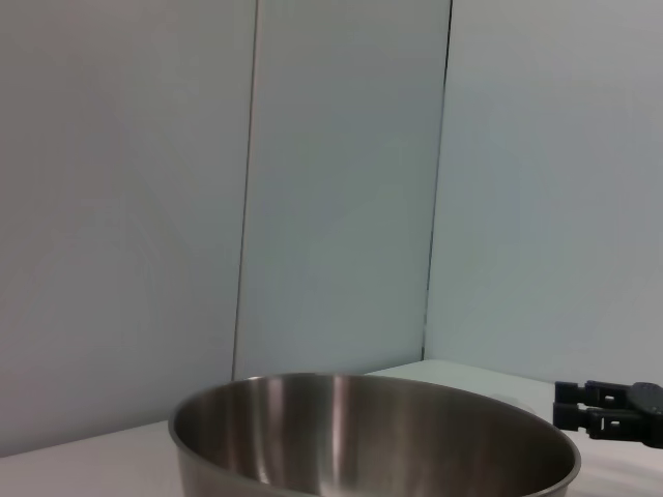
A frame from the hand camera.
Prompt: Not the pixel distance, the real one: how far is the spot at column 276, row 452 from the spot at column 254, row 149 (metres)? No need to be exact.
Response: 0.35 m

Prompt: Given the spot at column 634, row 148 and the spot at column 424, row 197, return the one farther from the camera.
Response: the spot at column 424, row 197

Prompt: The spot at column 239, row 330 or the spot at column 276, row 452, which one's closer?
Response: the spot at column 276, row 452

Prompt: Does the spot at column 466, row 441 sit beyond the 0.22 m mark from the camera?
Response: yes

